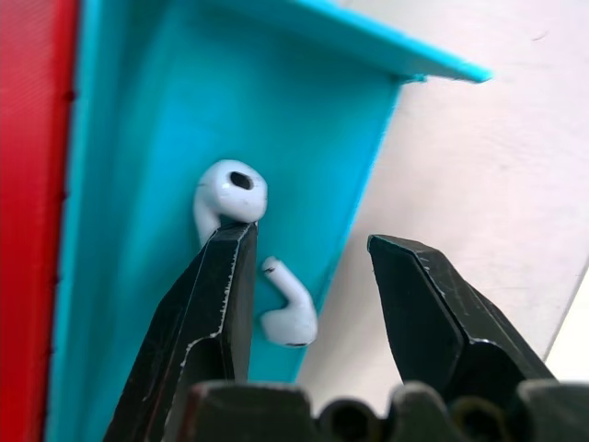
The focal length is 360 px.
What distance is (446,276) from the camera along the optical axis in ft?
0.24

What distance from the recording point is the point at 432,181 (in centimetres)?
11.4

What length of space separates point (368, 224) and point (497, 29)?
0.215ft

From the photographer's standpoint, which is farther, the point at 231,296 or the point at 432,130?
the point at 432,130

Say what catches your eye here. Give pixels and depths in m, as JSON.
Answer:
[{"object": "teal tray", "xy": [165, 129], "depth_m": 0.087}]

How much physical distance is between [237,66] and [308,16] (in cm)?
2.8

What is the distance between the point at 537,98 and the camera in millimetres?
114

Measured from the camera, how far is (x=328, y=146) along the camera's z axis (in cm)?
9.8

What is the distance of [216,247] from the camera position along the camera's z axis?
0.264 ft

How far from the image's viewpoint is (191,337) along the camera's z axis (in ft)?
0.19

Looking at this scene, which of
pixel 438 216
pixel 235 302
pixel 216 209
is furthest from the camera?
pixel 438 216

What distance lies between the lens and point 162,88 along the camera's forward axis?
8.3 cm

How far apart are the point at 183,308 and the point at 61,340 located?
0.02m

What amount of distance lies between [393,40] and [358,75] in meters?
0.03

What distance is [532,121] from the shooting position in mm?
117

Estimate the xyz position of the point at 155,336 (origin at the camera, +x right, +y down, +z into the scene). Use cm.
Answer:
(-2.2, 1.9, 6.1)

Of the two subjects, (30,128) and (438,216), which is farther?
(438,216)

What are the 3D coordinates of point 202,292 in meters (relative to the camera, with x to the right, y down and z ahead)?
(-0.015, 0.013, 0.066)
